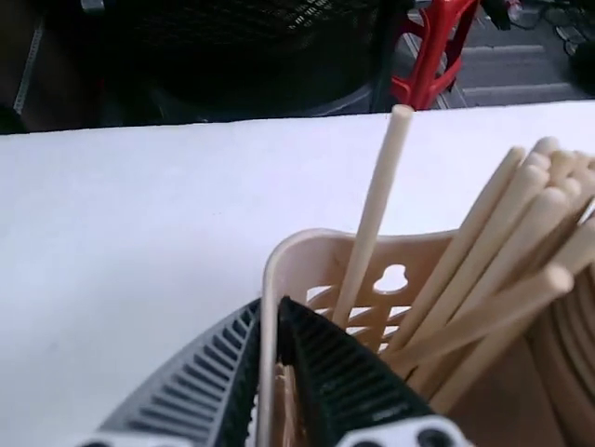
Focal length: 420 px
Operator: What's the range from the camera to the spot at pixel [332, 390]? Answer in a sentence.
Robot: It's 9.4cm away.
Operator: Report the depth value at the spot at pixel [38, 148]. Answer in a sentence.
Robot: It's 29.1cm away.
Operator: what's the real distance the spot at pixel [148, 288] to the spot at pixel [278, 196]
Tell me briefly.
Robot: ~10.3cm
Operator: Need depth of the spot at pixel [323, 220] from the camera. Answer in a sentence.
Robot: I'd say 28.8cm.
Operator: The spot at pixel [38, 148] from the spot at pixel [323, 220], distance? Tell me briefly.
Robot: Looks like 20.1cm.
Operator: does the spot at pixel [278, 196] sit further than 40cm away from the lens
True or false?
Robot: False.
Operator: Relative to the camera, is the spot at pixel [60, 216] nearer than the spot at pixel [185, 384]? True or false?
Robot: False.
